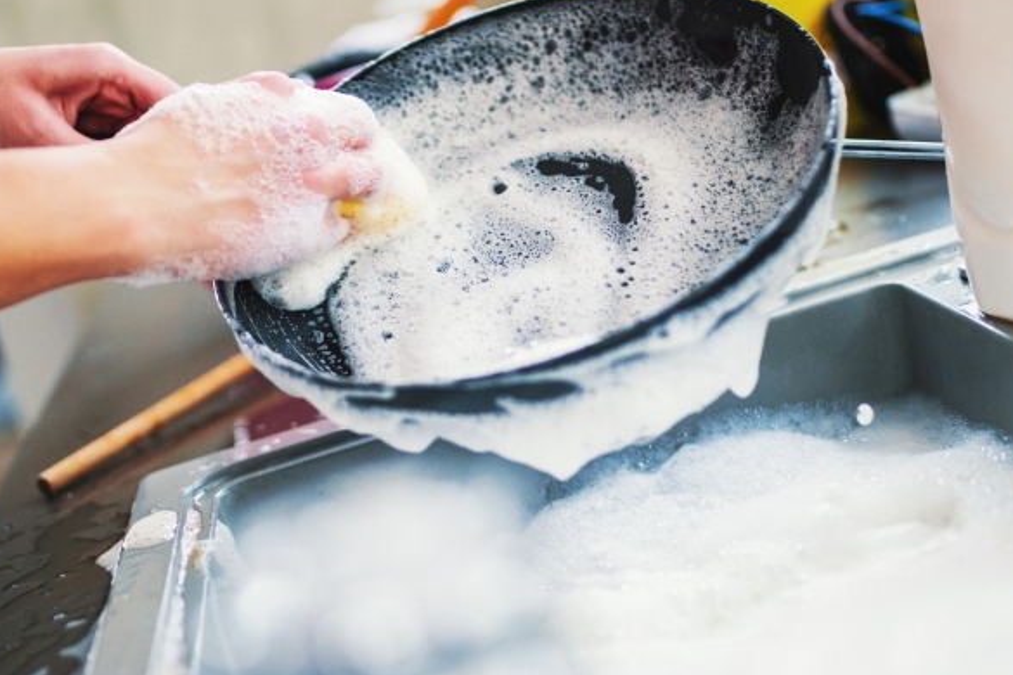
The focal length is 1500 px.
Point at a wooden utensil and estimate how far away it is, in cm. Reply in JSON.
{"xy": [146, 423], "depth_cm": 76.8}
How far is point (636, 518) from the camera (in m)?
0.623
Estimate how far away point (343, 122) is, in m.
0.550
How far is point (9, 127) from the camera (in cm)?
64.4
